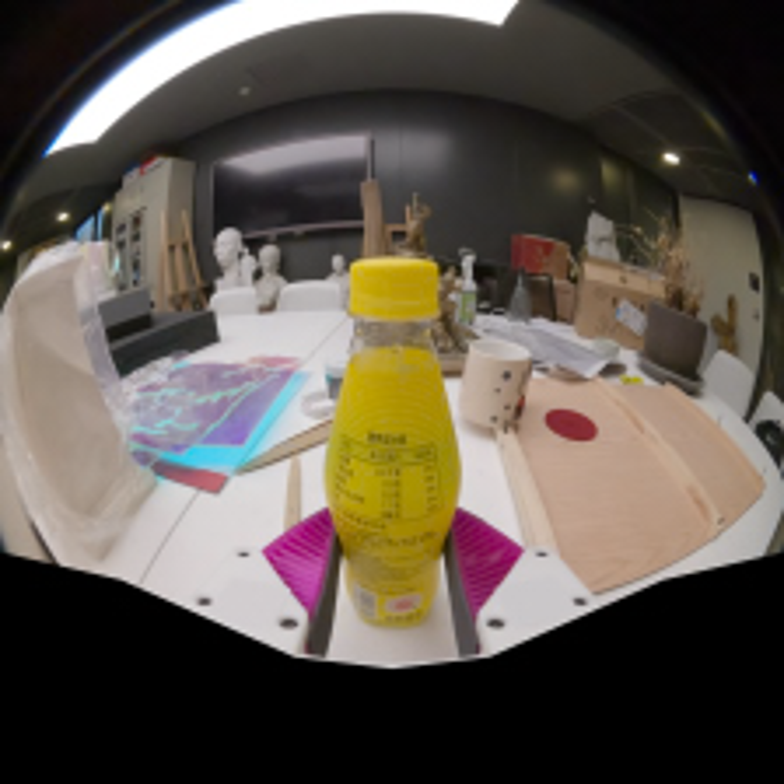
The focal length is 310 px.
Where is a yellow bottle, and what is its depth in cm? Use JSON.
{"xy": [393, 460], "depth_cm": 10.1}
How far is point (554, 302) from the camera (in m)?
1.837
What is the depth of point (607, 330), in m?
0.868
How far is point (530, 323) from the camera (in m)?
1.027
